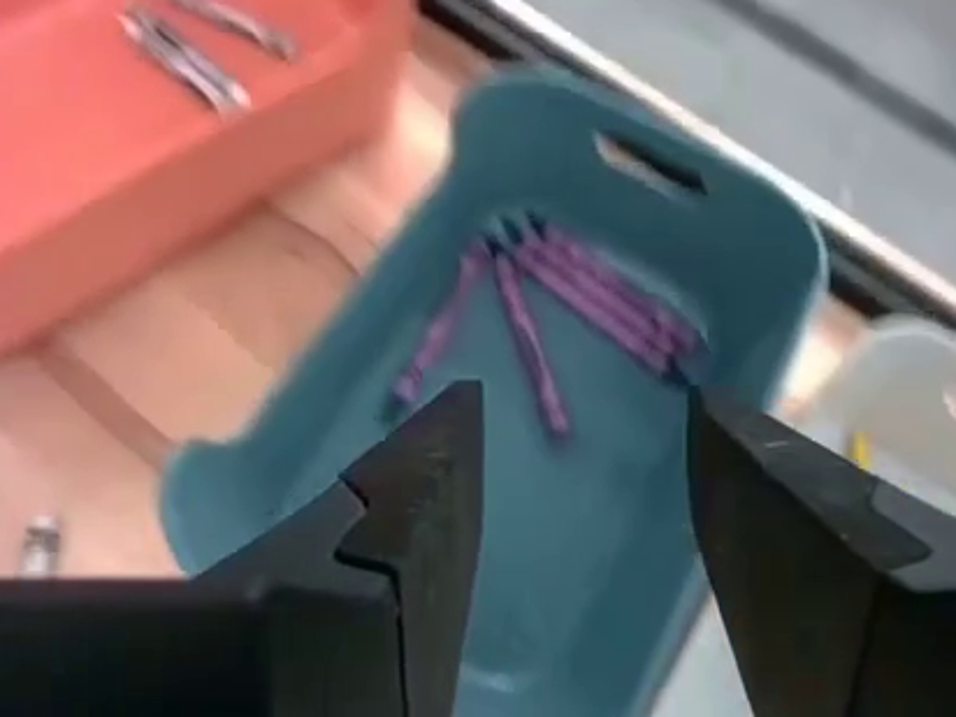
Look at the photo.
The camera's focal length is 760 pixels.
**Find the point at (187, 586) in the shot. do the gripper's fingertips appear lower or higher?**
Higher.

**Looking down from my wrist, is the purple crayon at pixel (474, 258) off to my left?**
Yes.

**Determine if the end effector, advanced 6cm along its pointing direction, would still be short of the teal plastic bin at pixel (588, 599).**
Yes.

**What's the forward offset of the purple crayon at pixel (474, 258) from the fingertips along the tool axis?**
~21.1cm.

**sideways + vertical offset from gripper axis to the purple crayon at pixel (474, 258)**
Left by 3.5cm, down by 4.1cm.

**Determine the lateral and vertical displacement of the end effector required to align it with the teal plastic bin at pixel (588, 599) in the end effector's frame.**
Right by 1.0cm, down by 13.8cm.

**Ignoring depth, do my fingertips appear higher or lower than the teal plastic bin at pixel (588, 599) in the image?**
Higher.

